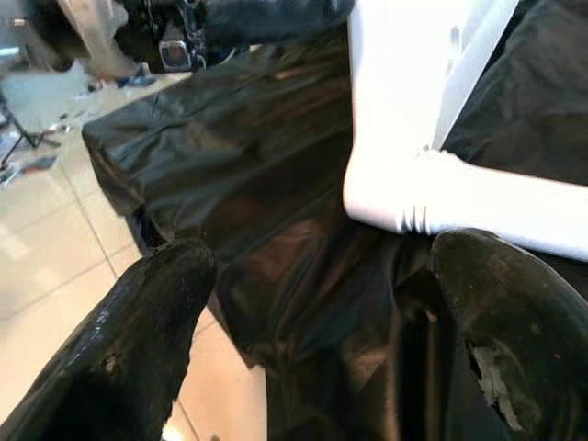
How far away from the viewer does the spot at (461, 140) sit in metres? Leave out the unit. 0.278
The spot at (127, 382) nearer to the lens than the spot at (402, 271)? yes
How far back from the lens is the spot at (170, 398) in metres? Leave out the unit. 0.074
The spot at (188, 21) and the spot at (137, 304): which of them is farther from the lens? spot at (188, 21)
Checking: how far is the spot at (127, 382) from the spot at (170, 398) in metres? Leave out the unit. 0.017
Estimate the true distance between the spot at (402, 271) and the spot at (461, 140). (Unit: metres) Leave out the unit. 0.131
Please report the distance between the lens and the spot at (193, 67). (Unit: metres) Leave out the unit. 0.148
